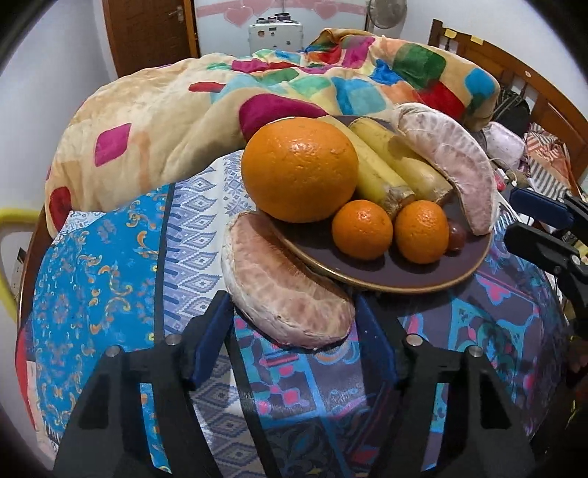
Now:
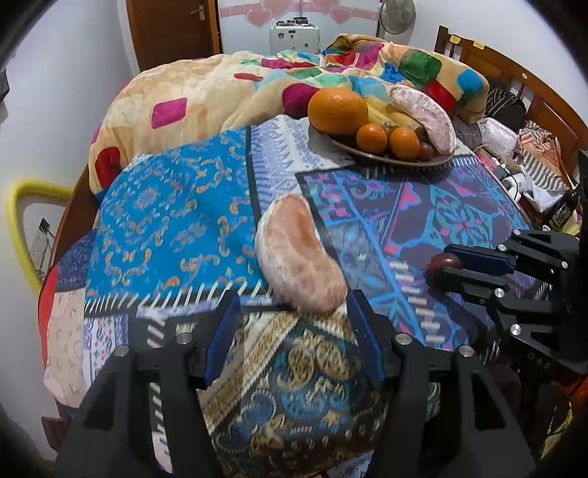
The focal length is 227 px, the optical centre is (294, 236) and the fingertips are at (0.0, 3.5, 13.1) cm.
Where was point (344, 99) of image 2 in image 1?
[309, 152]
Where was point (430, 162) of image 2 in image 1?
[459, 259]
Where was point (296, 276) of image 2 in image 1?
out of view
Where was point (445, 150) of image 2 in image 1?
[483, 229]
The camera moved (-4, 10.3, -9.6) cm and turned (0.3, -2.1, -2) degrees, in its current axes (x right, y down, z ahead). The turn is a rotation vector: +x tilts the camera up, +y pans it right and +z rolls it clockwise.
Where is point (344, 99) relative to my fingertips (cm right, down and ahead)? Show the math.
In image 1: (309, 152)
Lens distortion: too large to triangulate
Depth by eye: about 19.9 cm
Right of the camera: about 5.1 cm
Down from the camera: about -14.2 cm
From the fingertips = (right, down, depth) - fingertips = (5.1, -14.2, 19.9) - (0.0, 3.5, 13.1) = (5.1, -17.7, 6.8) cm
Between the fingers? no
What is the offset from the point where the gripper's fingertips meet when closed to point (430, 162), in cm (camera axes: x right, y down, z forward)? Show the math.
In image 1: (459, 259)
Lens distortion: too large to triangulate
Depth by eye: about 21.3 cm
Right of the camera: about 15.4 cm
Down from the camera: about -8.5 cm
From the fingertips = (right, down, depth) - fingertips = (15.4, -8.5, 21.3) - (0.0, 3.5, 13.1) = (15.4, -12.0, 8.2) cm
Between the fingers? no
